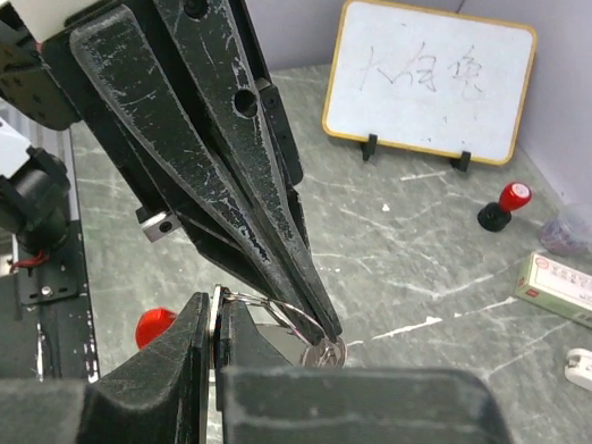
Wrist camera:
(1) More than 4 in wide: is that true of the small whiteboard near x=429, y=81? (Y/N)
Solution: Y
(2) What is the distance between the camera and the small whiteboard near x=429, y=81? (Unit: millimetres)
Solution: 683
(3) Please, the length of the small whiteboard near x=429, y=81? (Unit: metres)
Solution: 0.298
